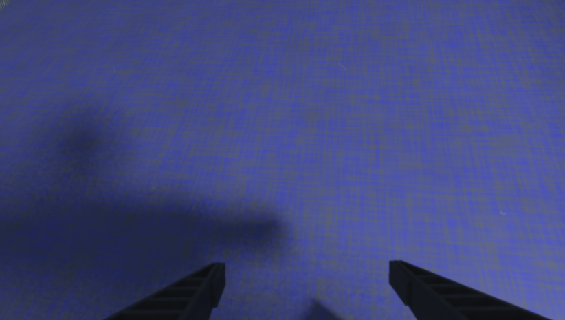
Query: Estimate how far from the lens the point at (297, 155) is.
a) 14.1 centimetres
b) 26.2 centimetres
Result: b
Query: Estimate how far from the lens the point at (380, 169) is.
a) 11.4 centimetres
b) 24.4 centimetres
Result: b
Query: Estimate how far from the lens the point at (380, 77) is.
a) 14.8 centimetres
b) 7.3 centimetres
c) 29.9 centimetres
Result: c
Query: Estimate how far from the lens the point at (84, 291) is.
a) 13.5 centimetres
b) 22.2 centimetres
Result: b
